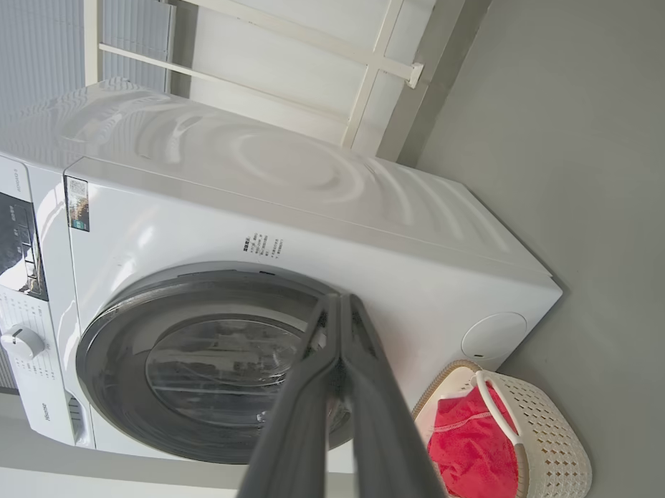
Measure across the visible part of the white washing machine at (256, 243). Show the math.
Physical size ≈ 78.8 cm
Endpoints: (3, 330), (444, 179)
Size in the image = √((444 - 3)² + (330 - 179)²) = 466 px
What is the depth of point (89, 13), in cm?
87.4
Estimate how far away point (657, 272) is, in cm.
39.4
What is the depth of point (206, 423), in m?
0.62
